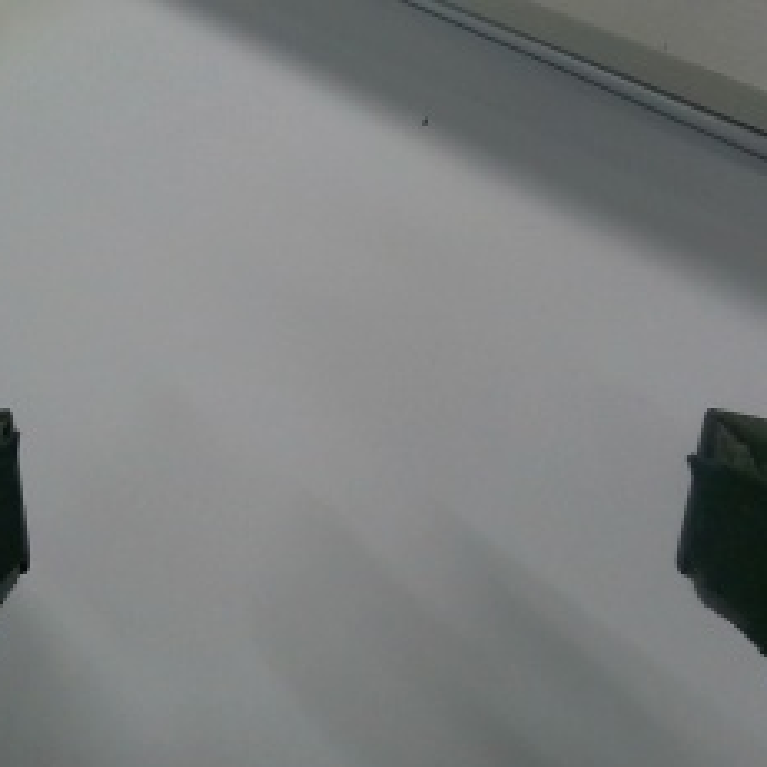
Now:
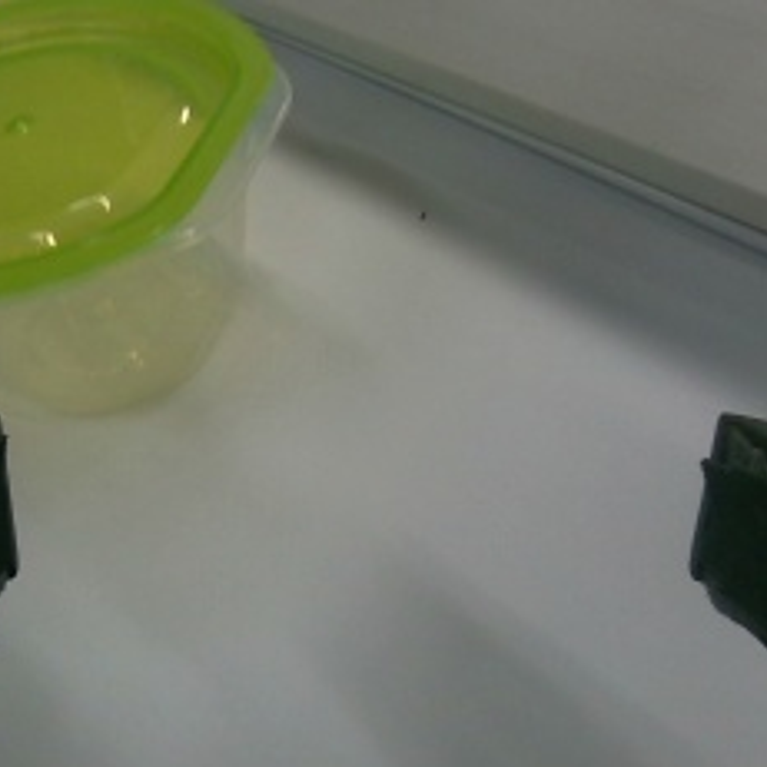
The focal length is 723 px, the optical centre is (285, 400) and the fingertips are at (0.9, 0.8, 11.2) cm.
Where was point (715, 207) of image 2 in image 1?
[725, 113]
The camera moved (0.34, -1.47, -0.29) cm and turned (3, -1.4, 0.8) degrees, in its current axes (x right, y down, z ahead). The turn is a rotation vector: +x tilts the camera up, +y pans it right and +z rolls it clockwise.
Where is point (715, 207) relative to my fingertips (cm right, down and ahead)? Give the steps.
In image 1: (725, 113)
Lens distortion: small
Corrected for the turn = (725, 113) rotated by (-3, 1.4, -0.8) degrees = (737, 146)
Parallax in y = 146 − 207 = -61 px
Pixels from centre = 146 − 400 = -254 px
Depth = (focal length × move down − pixels from centre × move ahead) / parallax = (723 × (-1.47) − (-254) × (-0.29)) / (-61) = (-1062.81 − 73.66) / (-61) = -1136.47 / (-61) = 18.6 cm
Right of the camera = (x − centre x) × depth / focal length = (715 − 285) × 18.6 / 723 = 11.1 cm
Down from the camera = (y − centre y) × depth / focal length = (207 − 400) × 18.6 / 723 = -5.0 cm
Offset = (right, down, depth) − fingertips = (11.1, -5.0, 18.6) − (0.9, 0.8, 11.2) = (10.2, -5.8, 7.4) cm
Would closing now pinch that exact spot? no
